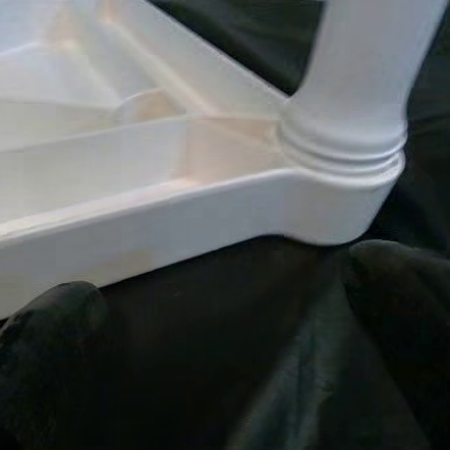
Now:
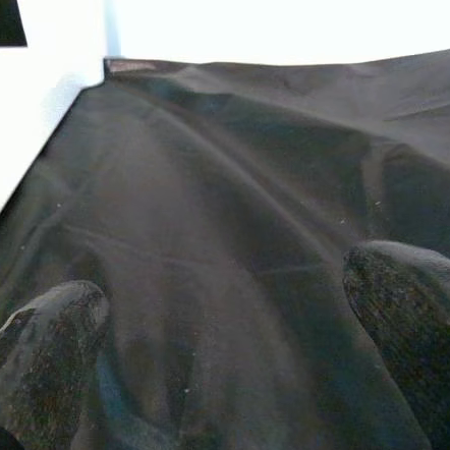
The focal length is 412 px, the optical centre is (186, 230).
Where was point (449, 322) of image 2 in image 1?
on the gripper
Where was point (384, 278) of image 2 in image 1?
on the gripper
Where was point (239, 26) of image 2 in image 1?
out of view
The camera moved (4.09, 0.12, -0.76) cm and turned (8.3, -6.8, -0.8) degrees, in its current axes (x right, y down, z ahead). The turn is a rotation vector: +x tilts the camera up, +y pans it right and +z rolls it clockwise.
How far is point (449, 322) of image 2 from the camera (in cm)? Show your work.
Same point in image 1: it moves with the camera, so can't triangulate
Depth by eye ≈ 6.7 cm
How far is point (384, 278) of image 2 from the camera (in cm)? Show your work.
Same point in image 1: it moves with the camera, so can't triangulate
Depth by eye ≈ 8.5 cm
